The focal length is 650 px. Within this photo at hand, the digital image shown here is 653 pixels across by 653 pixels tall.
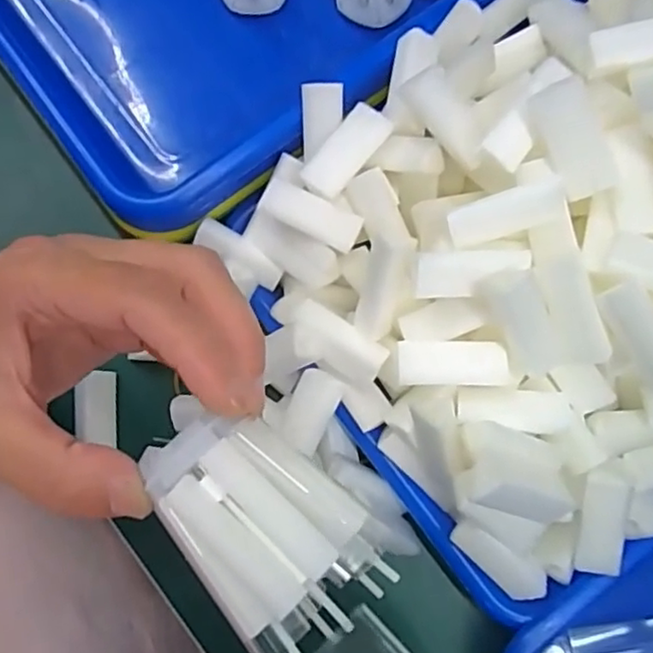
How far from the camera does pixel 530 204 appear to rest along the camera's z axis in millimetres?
253

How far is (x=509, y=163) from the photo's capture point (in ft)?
0.870

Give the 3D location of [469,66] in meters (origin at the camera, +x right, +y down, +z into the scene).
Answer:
(0.064, -0.117, 0.290)

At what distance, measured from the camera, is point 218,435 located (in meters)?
0.180

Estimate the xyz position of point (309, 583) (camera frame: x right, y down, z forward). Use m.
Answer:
(-0.004, 0.068, 0.171)

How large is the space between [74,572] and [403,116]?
0.241 metres

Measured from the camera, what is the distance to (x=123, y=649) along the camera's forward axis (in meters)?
0.282

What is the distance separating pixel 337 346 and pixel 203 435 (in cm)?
11.0

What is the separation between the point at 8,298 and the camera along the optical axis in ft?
0.599

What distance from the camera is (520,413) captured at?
0.897 ft

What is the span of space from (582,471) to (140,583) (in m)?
0.218

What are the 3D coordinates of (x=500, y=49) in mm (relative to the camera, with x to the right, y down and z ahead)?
(83, -132, 309)

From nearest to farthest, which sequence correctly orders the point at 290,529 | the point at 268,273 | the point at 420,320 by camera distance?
the point at 290,529 → the point at 420,320 → the point at 268,273

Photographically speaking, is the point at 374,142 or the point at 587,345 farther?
the point at 374,142

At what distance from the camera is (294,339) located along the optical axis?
27.5 centimetres

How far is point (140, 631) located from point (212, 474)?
0.173 m

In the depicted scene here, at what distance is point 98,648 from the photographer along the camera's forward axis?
0.860 ft

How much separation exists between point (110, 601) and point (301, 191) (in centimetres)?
20.0

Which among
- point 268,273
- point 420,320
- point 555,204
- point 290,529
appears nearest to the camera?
point 290,529

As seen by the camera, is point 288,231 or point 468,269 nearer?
point 468,269

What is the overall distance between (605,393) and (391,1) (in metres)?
0.221

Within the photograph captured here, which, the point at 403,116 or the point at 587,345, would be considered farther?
the point at 403,116

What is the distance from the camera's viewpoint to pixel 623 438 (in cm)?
28.7
